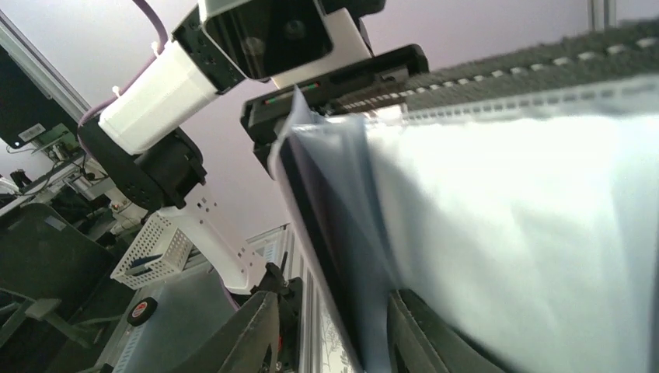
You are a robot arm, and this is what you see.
### How far does the point at (137,123) lie from the point of view of this shot?
~33.9 cm

### What depth does the camera see the point at (127,266) at?
~101.4 cm

### How far into the scene is the point at (511,49), counting from the camera?
~66.7 cm

